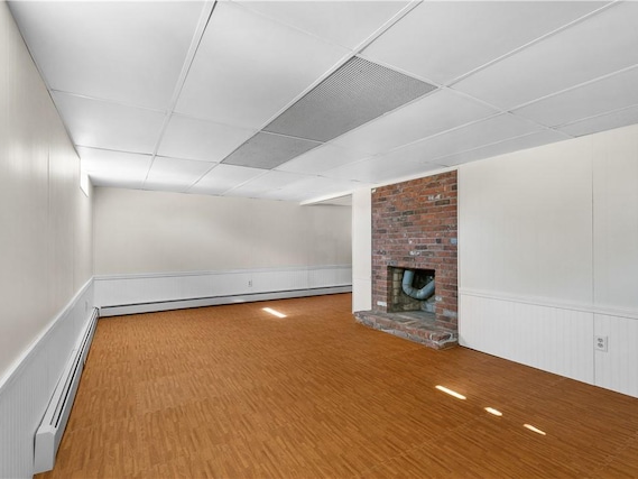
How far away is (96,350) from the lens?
4.10m

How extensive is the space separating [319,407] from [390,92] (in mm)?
2450

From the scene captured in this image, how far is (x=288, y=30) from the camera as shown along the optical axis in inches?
62.6

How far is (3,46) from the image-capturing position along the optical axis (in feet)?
4.71

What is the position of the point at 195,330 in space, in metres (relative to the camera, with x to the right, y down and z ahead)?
(-1.91, 1.41, 5.06)

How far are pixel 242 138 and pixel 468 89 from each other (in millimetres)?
2029

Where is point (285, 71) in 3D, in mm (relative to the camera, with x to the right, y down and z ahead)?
(-201, -1009, 1951)

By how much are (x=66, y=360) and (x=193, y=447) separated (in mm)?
1790

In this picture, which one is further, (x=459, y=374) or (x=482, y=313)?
(x=482, y=313)

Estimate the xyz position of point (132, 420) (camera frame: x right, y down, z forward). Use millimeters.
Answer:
(-1400, 1359, 2466)

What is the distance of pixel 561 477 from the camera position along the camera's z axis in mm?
1820

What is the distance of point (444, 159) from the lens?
397 cm

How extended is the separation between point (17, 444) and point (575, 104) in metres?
4.03

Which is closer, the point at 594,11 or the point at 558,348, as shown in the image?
the point at 594,11

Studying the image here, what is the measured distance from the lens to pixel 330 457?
2.01 m

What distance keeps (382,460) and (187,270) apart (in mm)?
5792

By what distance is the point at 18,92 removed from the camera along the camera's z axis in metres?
1.66

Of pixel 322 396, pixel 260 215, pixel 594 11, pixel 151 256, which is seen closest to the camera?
pixel 594 11

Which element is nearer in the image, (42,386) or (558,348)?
(42,386)

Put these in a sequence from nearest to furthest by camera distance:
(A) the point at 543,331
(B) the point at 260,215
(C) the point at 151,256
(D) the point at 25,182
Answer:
(D) the point at 25,182 < (A) the point at 543,331 < (C) the point at 151,256 < (B) the point at 260,215

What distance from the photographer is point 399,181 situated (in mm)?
5129

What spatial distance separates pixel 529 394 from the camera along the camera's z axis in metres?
2.84

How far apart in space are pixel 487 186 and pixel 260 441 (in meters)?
3.58
